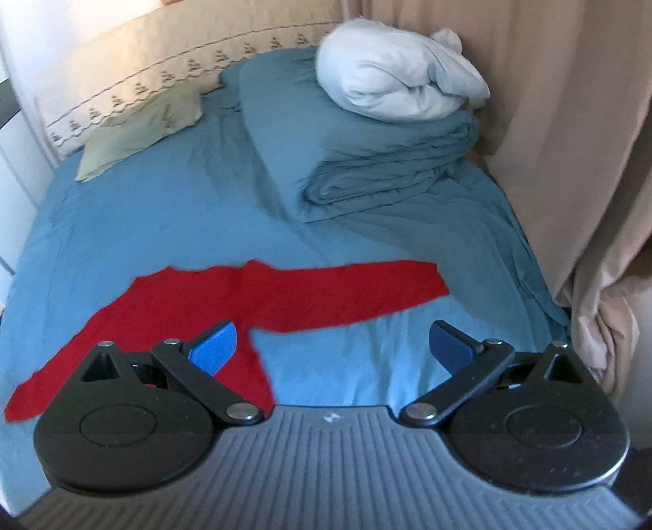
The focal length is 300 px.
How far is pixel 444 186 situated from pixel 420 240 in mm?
178

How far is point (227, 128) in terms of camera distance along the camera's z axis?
3.550 ft

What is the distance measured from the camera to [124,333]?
1.799 feet

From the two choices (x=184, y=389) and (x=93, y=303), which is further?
(x=93, y=303)

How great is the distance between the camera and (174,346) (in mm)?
85

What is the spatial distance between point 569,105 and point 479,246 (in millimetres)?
367

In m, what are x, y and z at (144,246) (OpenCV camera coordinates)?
(-0.517, -0.038, 0.721)

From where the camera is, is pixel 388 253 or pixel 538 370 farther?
pixel 388 253

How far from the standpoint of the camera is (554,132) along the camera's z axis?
439mm

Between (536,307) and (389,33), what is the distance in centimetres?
62.4

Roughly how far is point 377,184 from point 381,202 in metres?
0.04

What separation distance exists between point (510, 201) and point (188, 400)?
2.495 ft

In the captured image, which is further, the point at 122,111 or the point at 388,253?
the point at 122,111

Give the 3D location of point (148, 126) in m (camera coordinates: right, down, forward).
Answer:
(-0.786, -0.574, 1.035)

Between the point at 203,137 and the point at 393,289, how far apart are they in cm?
97.0

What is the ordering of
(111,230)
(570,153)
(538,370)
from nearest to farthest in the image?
(538,370), (570,153), (111,230)

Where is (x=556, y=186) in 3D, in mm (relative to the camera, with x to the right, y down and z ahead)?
(453, -147, 475)

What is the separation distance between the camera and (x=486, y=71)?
1.829 feet

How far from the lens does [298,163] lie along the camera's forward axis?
2.034 feet

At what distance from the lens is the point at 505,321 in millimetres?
499

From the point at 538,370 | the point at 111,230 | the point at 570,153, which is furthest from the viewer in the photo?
the point at 111,230

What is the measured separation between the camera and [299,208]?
2.150ft

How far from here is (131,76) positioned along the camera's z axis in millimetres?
1055
